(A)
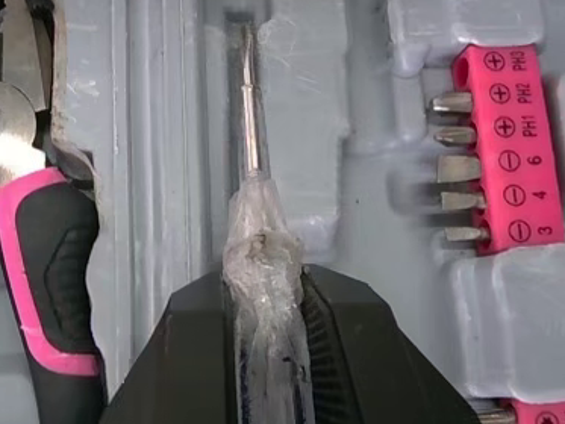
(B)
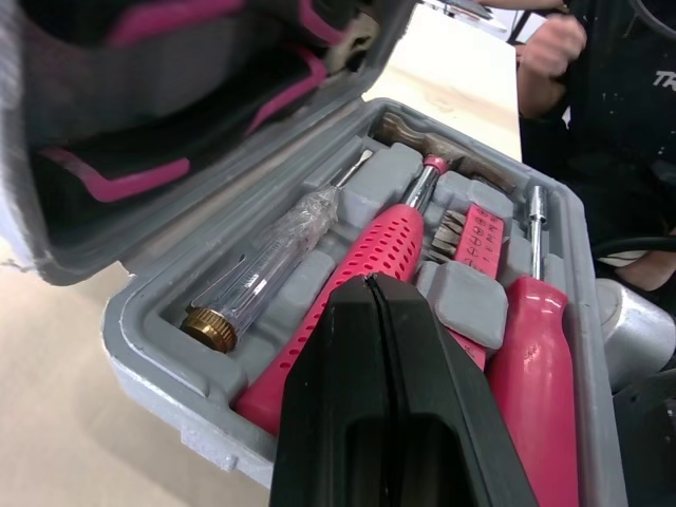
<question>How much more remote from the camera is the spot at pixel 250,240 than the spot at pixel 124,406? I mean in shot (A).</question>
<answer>1.2 inches.</answer>
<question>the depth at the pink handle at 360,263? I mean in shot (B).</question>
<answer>4.9 inches.</answer>
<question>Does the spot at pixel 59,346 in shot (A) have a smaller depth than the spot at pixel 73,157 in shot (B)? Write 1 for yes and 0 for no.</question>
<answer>0</answer>
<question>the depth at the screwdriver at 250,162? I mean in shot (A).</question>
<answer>5.1 inches.</answer>
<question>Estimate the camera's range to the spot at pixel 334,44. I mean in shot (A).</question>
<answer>5.5 inches.</answer>
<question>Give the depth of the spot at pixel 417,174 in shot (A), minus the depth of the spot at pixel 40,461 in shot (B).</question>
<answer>1.7 inches.</answer>
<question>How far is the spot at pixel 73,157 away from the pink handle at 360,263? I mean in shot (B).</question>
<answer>3.1 inches.</answer>
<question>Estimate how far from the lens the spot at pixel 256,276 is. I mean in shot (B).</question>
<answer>4.4 inches.</answer>
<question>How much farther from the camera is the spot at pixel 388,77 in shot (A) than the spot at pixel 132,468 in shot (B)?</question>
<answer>1.6 inches.</answer>
